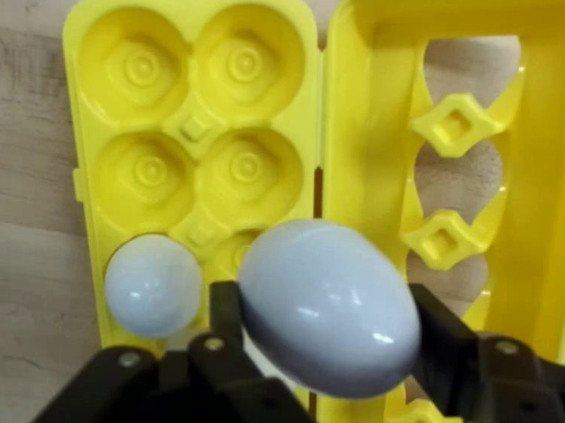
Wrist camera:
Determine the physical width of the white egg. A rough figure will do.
2 in
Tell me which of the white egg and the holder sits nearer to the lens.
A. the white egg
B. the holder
A
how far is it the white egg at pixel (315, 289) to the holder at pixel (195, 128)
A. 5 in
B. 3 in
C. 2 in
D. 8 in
A
